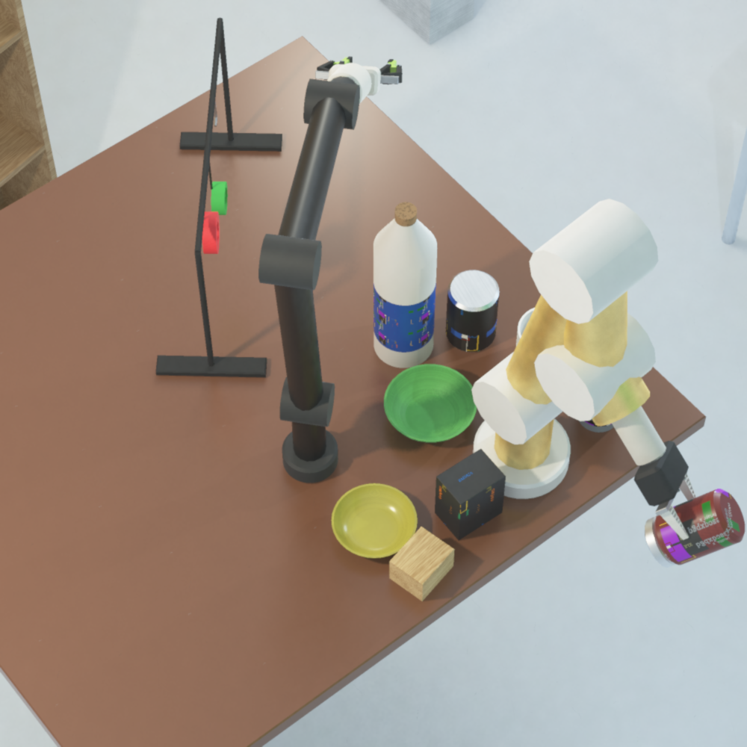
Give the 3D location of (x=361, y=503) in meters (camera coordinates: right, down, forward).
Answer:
(-0.016, 0.180, 2.833)

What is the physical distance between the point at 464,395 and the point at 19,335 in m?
0.664

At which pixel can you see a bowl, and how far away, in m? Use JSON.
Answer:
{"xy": [373, 520], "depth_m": 2.823}

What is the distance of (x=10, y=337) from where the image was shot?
9.856 ft

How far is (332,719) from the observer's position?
11.764 ft

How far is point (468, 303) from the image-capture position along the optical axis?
114.19 inches

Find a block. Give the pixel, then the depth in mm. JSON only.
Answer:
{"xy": [421, 563], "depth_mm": 2734}

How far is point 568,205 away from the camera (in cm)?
423.6

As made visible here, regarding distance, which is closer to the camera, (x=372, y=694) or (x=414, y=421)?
(x=414, y=421)

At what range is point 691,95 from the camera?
440.5 centimetres

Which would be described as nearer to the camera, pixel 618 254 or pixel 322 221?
pixel 618 254

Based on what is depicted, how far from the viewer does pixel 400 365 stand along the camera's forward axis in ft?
9.735

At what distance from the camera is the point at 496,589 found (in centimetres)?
373.1

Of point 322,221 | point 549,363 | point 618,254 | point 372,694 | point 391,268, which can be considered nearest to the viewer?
point 618,254

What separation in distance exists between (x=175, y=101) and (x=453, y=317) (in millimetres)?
1643

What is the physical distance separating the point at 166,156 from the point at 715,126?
1578mm

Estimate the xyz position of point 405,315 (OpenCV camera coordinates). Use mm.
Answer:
(46, -81, 2863)

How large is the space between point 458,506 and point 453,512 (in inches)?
1.22

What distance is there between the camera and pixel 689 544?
101.53 inches
